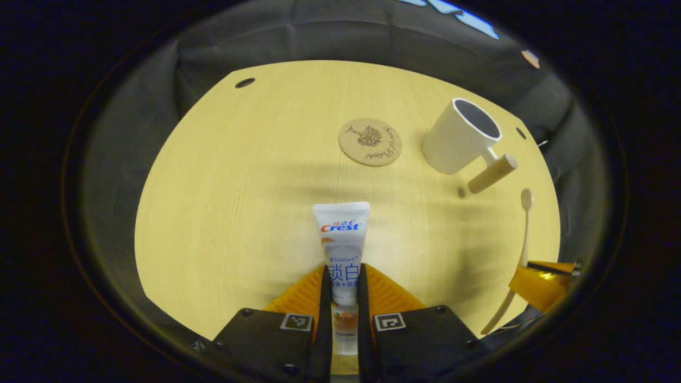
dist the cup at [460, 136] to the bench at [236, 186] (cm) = 27.2
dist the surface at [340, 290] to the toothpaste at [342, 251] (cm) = 3.9
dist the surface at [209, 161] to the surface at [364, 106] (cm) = 26.5
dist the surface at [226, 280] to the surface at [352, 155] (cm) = 23.5
